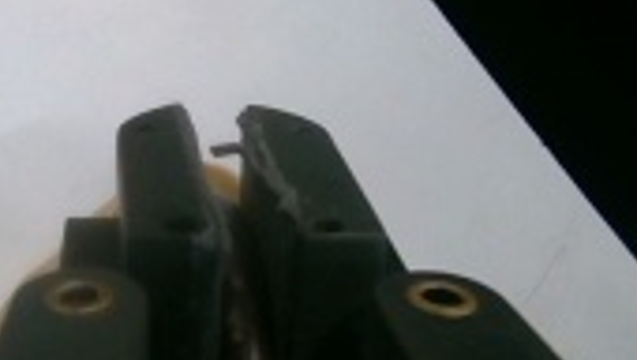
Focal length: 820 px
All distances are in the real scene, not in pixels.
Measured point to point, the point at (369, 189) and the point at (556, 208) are 6.5in apart.
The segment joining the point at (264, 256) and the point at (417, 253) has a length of 13.7in.
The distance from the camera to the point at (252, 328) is 3.6in.
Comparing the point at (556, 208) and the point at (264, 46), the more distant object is the point at (556, 208).
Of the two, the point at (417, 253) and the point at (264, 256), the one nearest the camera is the point at (264, 256).
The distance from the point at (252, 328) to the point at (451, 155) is 16.5in.
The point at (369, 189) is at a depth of 17.2in.
